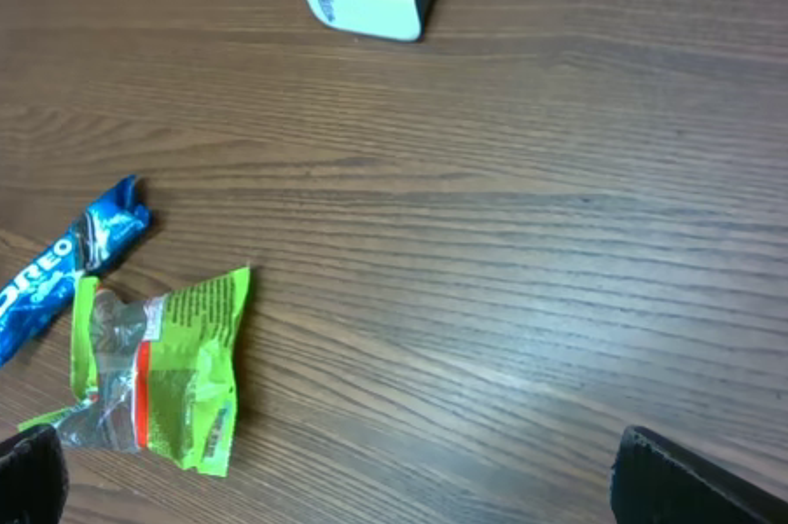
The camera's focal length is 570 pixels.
Q: If the robot grabbed at the view's centre and missed the blue Oreo packet at column 28, row 303, on which side of the blue Oreo packet at column 28, row 303 did that attempt land, left or right?
A: right
Q: Suppose the green packet at column 152, row 381 and the blue Oreo packet at column 28, row 303 swapped spots. In the image, which side of the green packet at column 152, row 381 would the blue Oreo packet at column 28, row 303 then be on: right or left?
A: right
